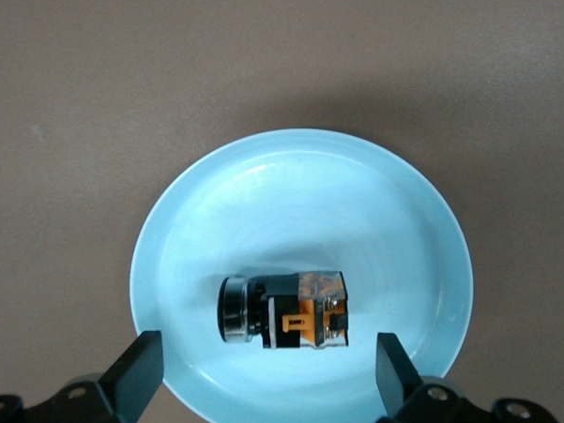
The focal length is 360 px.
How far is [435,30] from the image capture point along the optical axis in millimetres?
182

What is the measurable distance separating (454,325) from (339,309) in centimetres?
7.1

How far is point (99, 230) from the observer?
0.212 m

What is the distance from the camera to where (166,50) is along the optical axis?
190 mm

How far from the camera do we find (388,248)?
200 mm

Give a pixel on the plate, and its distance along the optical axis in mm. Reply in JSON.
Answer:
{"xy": [298, 191], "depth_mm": 195}

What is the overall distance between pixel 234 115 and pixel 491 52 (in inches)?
5.39

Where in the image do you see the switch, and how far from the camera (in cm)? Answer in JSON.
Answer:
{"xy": [288, 309], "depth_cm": 17.9}

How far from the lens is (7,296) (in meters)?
0.223

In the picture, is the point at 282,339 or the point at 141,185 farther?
the point at 141,185

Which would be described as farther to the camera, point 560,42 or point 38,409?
point 560,42

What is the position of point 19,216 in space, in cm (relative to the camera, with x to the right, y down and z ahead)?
(-15.2, 0.3, 21.3)

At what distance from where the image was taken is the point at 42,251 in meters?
0.216

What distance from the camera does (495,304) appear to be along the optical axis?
21.0cm

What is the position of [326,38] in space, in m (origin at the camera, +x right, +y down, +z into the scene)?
(0.023, -0.088, 0.186)

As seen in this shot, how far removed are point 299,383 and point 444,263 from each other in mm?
113

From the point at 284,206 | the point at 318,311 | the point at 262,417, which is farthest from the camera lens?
the point at 262,417

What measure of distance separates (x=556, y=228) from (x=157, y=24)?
0.244 m

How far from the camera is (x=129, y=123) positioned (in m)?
0.199
